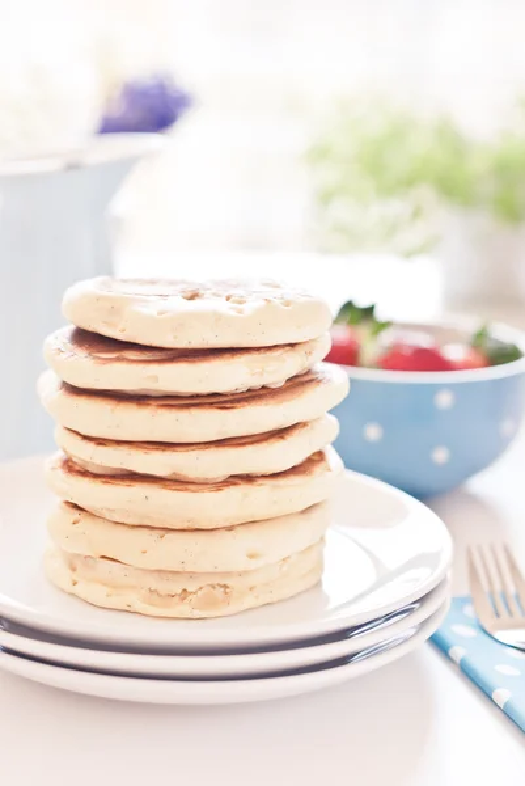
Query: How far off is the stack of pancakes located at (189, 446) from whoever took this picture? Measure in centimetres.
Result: About 57.2 centimetres
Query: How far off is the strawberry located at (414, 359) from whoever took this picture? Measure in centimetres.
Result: About 76.5 centimetres
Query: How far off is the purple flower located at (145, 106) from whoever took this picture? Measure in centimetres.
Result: About 107.0 centimetres
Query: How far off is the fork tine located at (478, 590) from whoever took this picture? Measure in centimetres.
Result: About 64.1 centimetres
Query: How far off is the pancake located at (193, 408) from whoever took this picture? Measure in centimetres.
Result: About 56.9 centimetres
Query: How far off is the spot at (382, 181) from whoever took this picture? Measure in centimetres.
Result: About 121.0 centimetres
